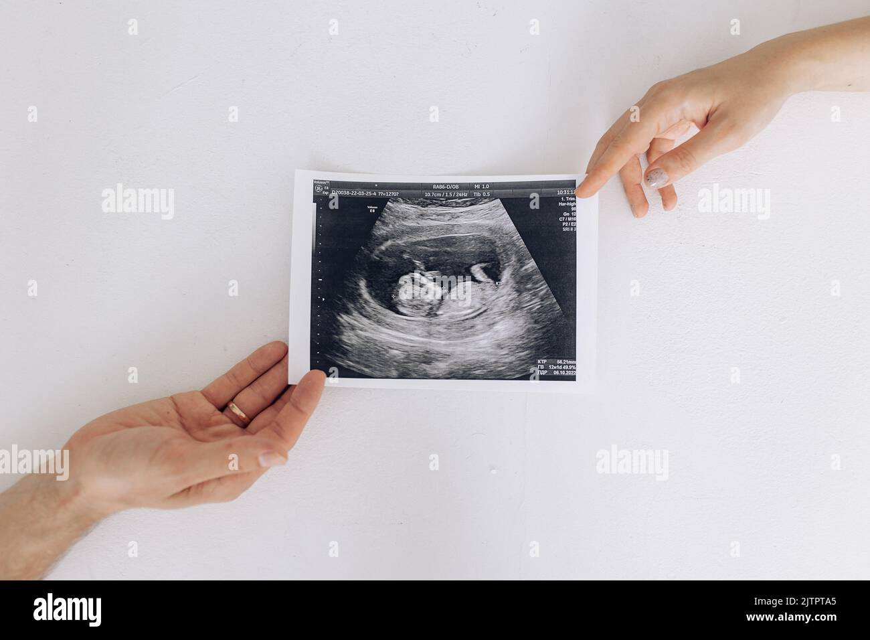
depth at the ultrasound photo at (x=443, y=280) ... 18.3 in
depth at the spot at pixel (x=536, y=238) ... 18.2 in
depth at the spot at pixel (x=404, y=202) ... 18.5 in
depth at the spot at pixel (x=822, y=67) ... 17.6 in
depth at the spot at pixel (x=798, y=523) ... 18.2 in
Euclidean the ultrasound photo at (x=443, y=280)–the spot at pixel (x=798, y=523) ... 11.5 in
